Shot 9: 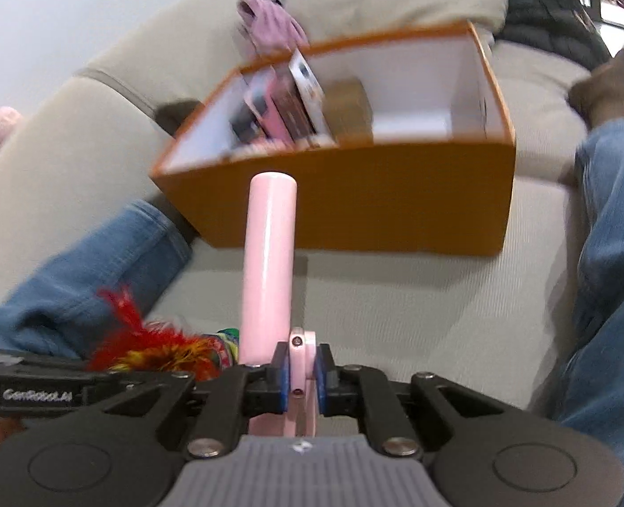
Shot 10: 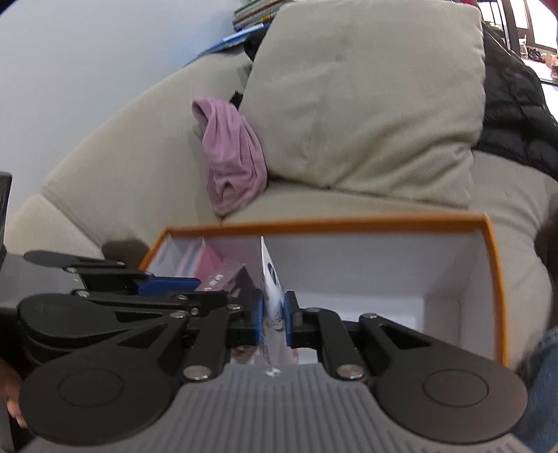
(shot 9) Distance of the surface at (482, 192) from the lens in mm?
Approximately 195 mm.
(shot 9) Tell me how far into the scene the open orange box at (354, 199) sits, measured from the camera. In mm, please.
About 239 mm.
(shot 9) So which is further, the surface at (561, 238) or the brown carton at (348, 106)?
The brown carton at (348, 106) sits farther back.
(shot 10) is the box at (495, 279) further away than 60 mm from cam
Yes
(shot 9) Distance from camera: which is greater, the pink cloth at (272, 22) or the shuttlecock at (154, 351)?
Probably the pink cloth.
